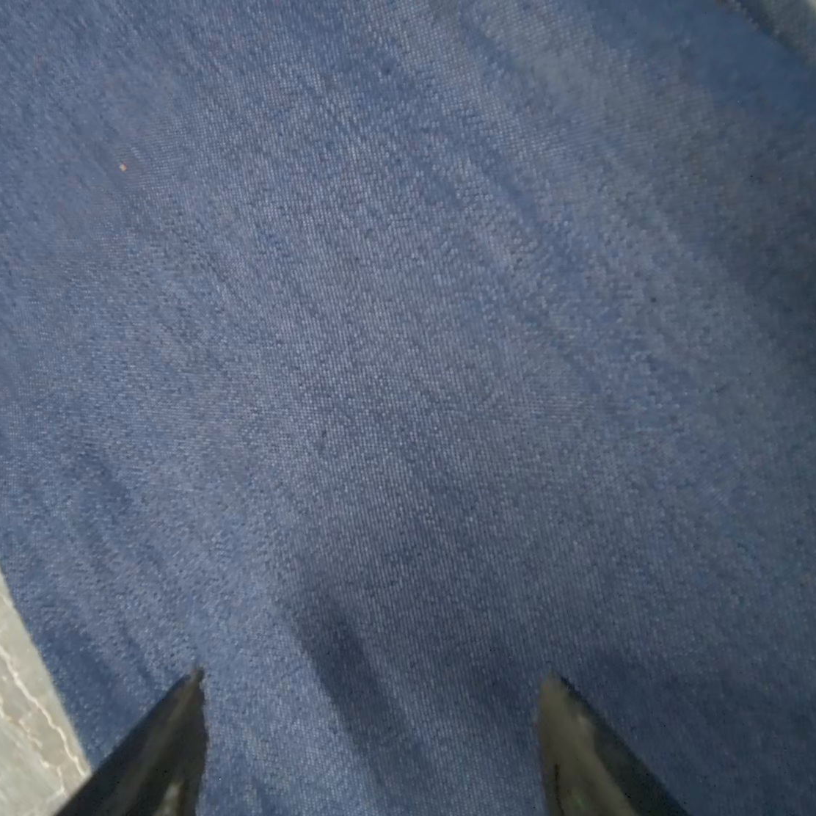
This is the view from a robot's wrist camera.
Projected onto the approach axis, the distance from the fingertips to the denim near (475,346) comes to 1.6 inches.
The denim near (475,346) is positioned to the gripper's right.
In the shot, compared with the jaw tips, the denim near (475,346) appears higher.
